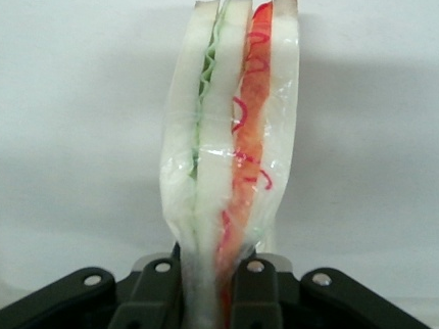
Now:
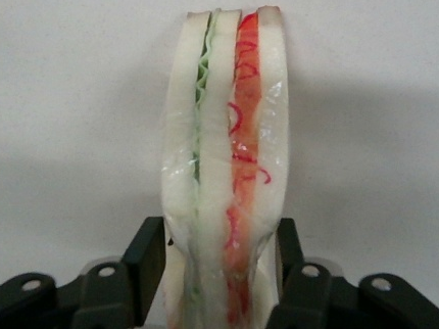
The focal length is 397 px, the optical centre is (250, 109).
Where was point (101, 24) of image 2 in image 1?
[135, 28]
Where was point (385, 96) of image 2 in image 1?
[394, 72]
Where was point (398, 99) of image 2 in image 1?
[406, 74]
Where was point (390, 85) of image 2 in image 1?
[398, 62]
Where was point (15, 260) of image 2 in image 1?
[71, 248]
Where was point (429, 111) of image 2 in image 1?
[434, 83]
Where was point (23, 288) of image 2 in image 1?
on the gripper
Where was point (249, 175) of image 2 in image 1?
moved
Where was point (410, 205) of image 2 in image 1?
[423, 168]
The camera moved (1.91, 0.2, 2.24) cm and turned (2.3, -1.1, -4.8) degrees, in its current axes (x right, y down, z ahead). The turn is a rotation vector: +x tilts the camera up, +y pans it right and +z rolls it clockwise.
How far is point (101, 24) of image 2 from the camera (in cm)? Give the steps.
In image 1: (135, 28)
Lens distortion: small
Without the rotation = (135, 28) rotated by (-2.3, 1.1, 4.8) degrees = (150, 36)
Shift in x = 150 - 101 = 49 px
Pixels from centre = 150 - 250 = -100 px
Depth = (focal length × move right - pixels from centre × move ahead) / shift = (397 × 1.91 - (-100) × 2.24) / 49 = (758.27 - (-224)) / 49 = 982.27 / 49 = 20.0 cm
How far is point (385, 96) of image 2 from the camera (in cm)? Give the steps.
In image 1: (394, 72)
Lens distortion: small
Without the rotation = (394, 72) rotated by (-2.3, 1.1, 4.8) degrees = (404, 100)
Shift in x = 404 - 385 = 19 px
Pixels from centre = 404 - 250 = 154 px
Depth = (focal length × move right - pixels from centre × move ahead) / shift = (397 × 1.91 - 154 × 2.24) / 19 = (758.27 - 344.96) / 19 = 413.31 / 19 = 21.8 cm
